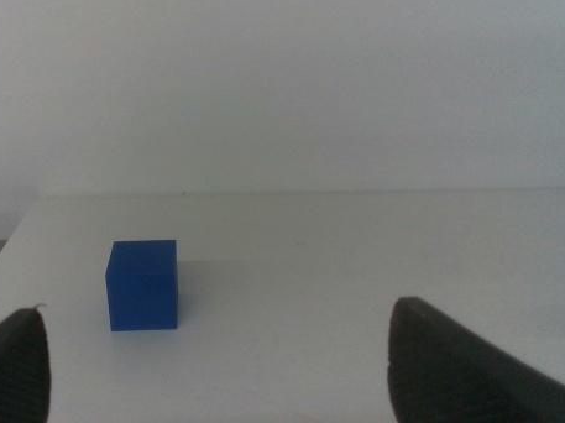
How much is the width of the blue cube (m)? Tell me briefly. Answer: 0.051 m
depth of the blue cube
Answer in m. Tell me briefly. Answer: 0.412 m or so.
